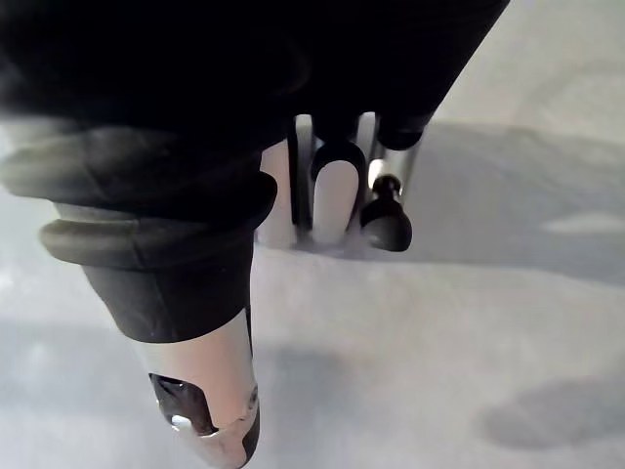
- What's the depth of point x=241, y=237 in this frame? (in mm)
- ~59mm
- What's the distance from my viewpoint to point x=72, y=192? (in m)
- ~0.044m
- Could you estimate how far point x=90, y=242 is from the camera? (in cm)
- ~4.9cm
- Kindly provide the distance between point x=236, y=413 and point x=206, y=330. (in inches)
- ~1.3in
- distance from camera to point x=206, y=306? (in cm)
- ~5.9cm
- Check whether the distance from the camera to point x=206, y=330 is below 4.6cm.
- No
